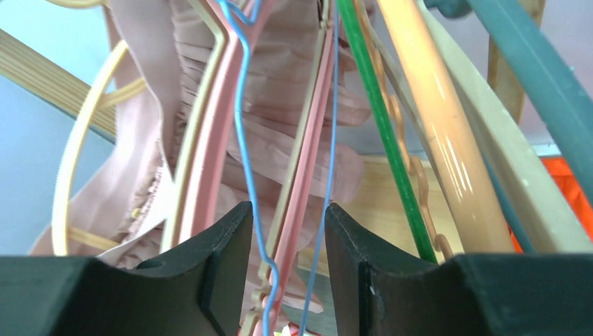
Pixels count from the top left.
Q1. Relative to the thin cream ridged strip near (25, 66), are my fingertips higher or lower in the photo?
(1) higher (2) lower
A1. 2

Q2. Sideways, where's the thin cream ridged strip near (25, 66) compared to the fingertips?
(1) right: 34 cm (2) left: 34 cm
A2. 2

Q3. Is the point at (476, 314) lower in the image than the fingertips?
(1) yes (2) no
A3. 1

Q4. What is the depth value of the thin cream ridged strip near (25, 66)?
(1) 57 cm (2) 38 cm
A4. 2

